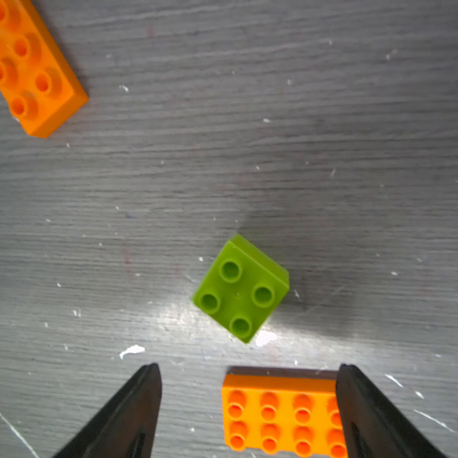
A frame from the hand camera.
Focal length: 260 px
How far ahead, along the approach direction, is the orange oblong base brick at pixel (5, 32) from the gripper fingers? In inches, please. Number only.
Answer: 2.9
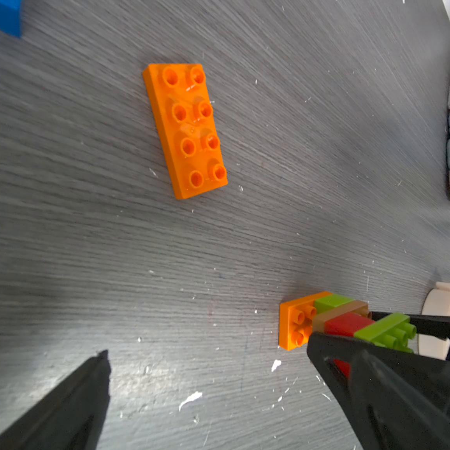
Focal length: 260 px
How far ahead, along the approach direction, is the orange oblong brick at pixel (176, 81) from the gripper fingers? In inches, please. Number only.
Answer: 3.3
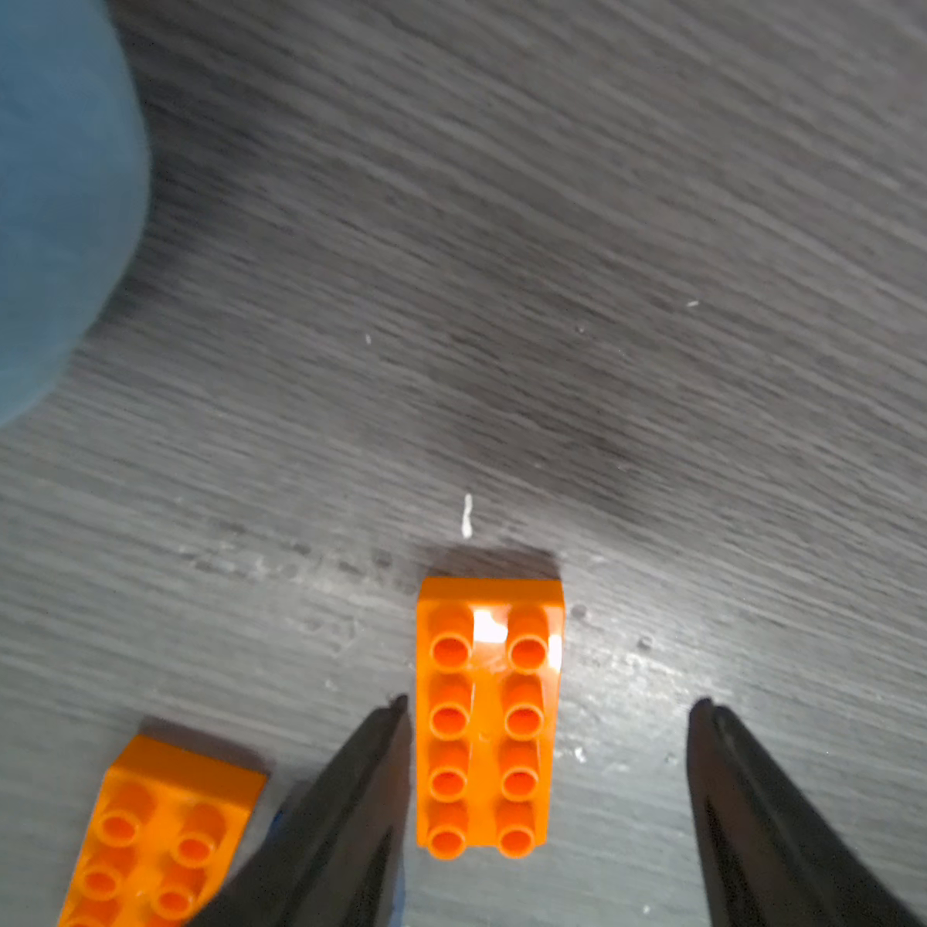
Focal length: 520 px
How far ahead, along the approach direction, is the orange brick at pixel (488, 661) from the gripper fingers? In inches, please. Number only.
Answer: 0.6
